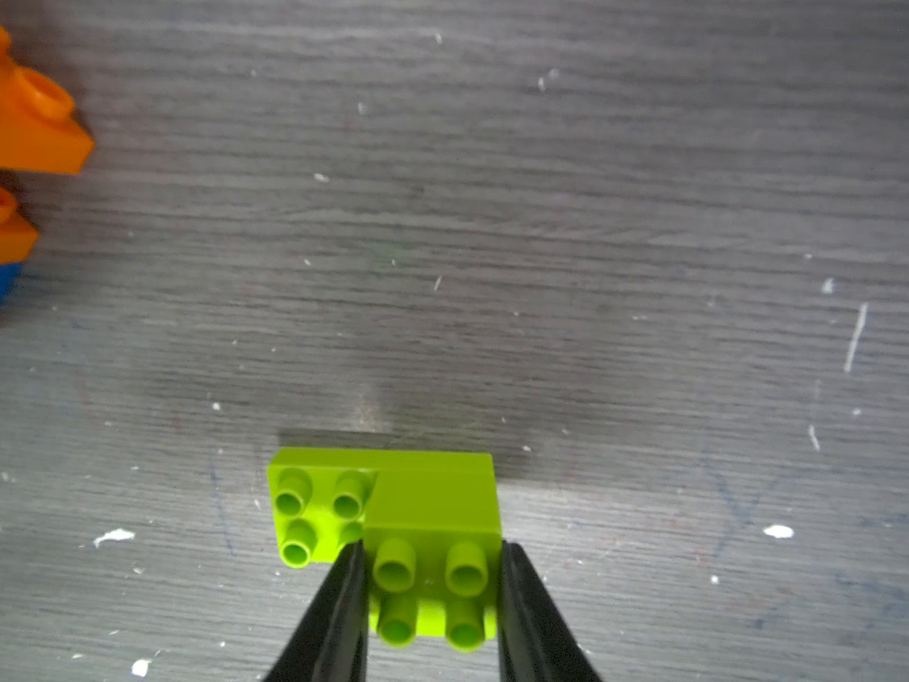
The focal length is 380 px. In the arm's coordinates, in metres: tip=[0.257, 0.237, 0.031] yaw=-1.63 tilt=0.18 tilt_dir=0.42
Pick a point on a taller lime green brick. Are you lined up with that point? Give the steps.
Taller lime green brick: pixel (434, 515)
Spot straight below the gripper: (447, 560)
Offset right in the picture: about -0.003 m
Offset up in the picture: about 0.016 m
Picture right, in the arm's axes = (cos(yaw), sin(yaw)) = (cos(-1.63), sin(-1.63)) = (-0.059, -0.998)
Picture up, in the arm's axes = (-sin(yaw), cos(yaw)) = (0.998, -0.059)
Move = offset right * picture right + offset up * picture up = -0.003 * (-0.059, -0.998) + 0.016 * (0.998, -0.059) = (0.016, 0.002) m
New position = tip + move = (0.257, 0.237) + (0.016, 0.002) = (0.273, 0.239) m
Distance to move = sqrt(0.016^2 + 0.002^2) = 0.016 m
Lined up (within 0.02 m)? 0.016 < 0.02, so yes
